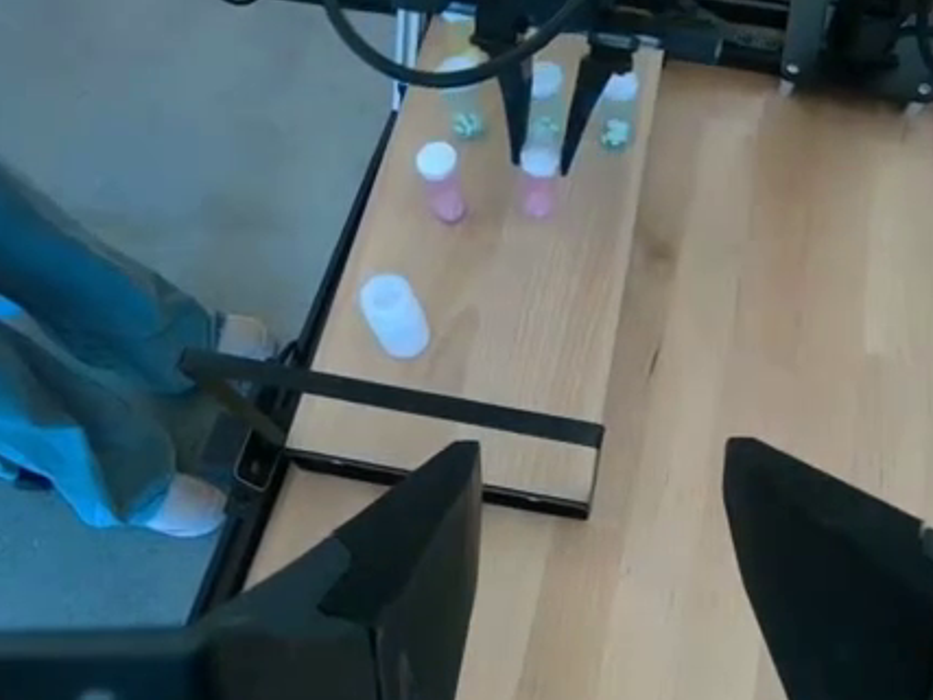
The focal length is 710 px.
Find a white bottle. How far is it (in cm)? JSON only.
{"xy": [390, 307], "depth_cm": 42.1}
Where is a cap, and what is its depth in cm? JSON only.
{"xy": [536, 158], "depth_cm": 43.0}
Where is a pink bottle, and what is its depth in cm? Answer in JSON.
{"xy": [440, 154], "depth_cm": 46.2}
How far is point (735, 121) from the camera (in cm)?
60.0
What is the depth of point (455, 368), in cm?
47.0
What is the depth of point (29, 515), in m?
1.348
